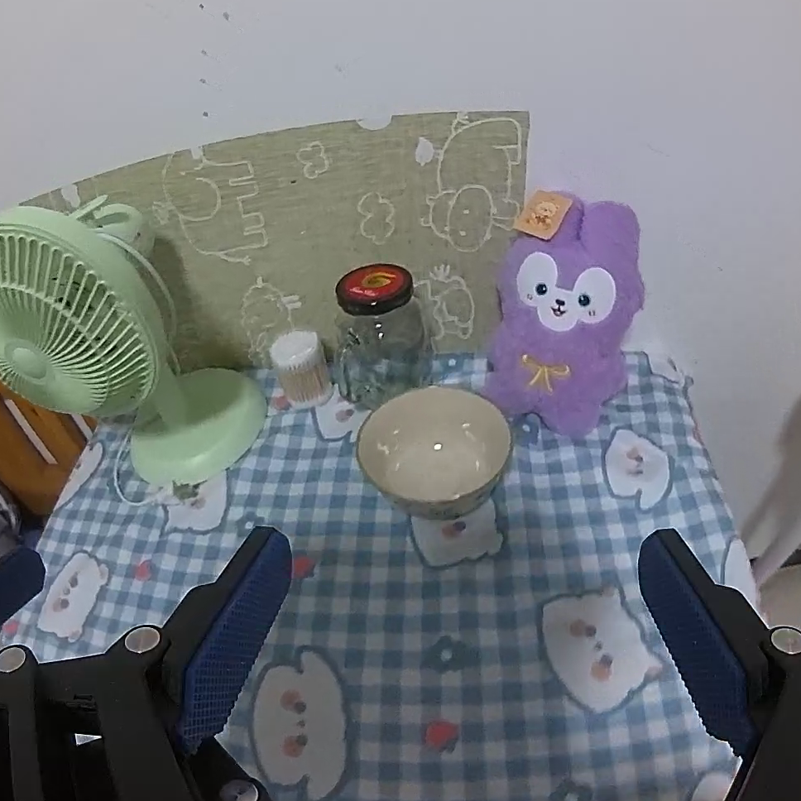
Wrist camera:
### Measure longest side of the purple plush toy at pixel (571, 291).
20.9 centimetres

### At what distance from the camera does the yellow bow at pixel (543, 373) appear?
46.1 centimetres

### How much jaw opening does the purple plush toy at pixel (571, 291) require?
11.9 centimetres

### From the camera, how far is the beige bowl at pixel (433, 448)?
44.7 centimetres

